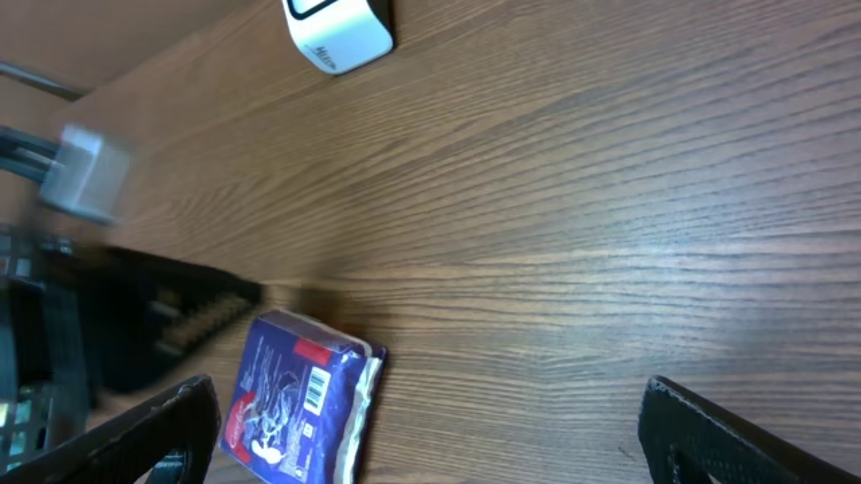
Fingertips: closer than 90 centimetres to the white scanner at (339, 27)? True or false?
true
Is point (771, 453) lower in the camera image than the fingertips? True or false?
true
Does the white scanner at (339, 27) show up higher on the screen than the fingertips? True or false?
true
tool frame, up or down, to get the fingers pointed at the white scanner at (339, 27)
up
